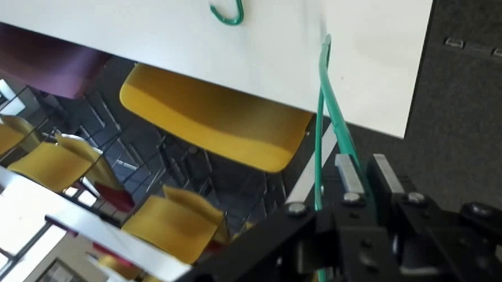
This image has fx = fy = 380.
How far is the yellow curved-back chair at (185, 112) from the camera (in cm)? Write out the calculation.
Real span ≈ 45.8 cm
Edge pixels: (119, 93), (299, 145)
Span in pixels = √((299 − 119)² + (145 − 93)²) = 187 px
Depth = focal length × real span / span in pixels = 380 × 45.8 / 187 = 93.1 cm
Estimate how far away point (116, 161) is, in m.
3.61
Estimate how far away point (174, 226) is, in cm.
204.0
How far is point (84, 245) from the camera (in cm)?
460.5
